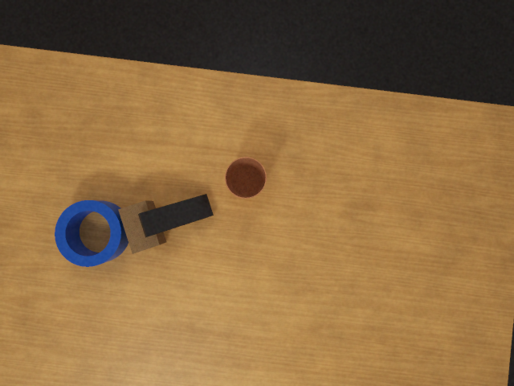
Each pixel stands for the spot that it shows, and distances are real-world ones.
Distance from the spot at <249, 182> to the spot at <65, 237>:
325 mm
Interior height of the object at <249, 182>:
64 mm
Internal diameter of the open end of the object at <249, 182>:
65 mm
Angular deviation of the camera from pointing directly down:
2°
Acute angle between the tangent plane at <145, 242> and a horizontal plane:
0°
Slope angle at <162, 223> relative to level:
28°
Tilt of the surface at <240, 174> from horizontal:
0°
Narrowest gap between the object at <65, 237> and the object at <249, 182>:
191 mm
